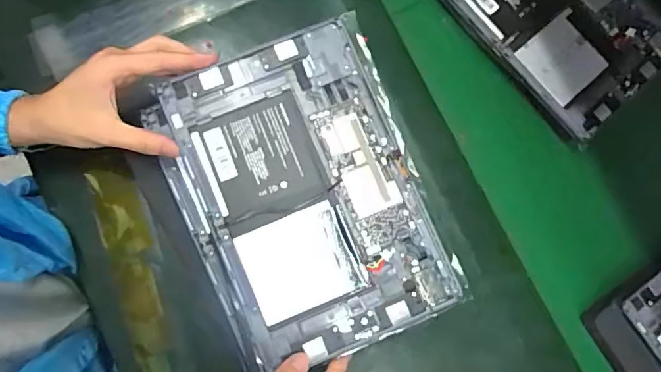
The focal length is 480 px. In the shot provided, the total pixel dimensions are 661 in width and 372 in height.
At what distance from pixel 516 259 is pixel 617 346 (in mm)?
121

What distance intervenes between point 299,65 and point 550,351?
368 millimetres

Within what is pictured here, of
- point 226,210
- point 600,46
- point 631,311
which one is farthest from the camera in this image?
point 600,46

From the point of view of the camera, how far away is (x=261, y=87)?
1.337ft

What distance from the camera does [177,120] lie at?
1.305ft

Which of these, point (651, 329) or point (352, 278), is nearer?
point (352, 278)

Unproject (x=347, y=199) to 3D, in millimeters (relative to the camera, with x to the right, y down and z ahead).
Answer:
(14, 11, 394)

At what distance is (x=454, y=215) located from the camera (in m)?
0.493

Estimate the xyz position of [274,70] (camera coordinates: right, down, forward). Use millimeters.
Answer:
(-47, -97, 407)

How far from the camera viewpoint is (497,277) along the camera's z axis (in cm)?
48.9

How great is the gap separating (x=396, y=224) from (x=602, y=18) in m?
0.338

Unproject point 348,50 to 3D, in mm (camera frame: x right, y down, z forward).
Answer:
(15, -115, 411)

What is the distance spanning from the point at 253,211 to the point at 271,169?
0.122 feet

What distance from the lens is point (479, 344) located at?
480 millimetres

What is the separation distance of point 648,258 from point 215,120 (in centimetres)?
45.3

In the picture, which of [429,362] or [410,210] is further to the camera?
[429,362]

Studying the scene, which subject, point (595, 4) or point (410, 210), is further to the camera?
point (595, 4)

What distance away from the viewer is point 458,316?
0.486 meters

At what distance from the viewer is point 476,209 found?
49.6cm

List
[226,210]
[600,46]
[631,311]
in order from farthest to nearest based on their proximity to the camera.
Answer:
[600,46] → [631,311] → [226,210]

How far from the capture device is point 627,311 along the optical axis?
469mm

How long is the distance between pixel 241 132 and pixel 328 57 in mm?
97

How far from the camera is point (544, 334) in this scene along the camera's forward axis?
0.485 m
